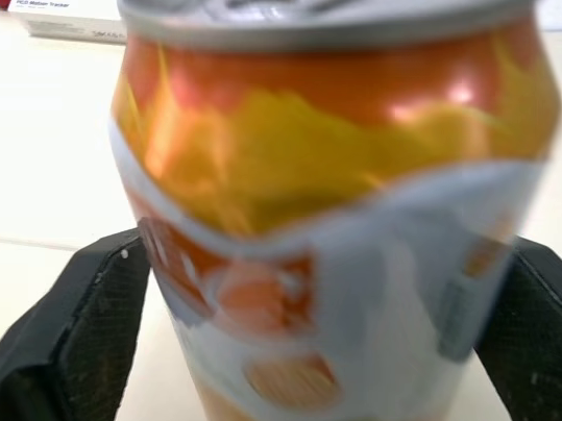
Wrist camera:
In this image, the spot at pixel (30, 24) is behind the spot at pixel (117, 293) by roughly 12.5 inches.
The vector from the spot at pixel (30, 24) to the spot at pixel (66, 300) has a length of 17.3 inches.
distance from the spot at pixel (539, 369) to the spot at pixel (95, 316) is roughly 2.8 inches
From where the picture was taken, the spot at pixel (95, 316) is about 2.5 inches away.
Along the camera's viewing axis, the spot at pixel (539, 369) is 2.7 inches out.
The photo places the spot at pixel (488, 313) at a depth of 3.2 inches.
The z-distance from the camera to the spot at pixel (66, 300) is 2.5 inches.
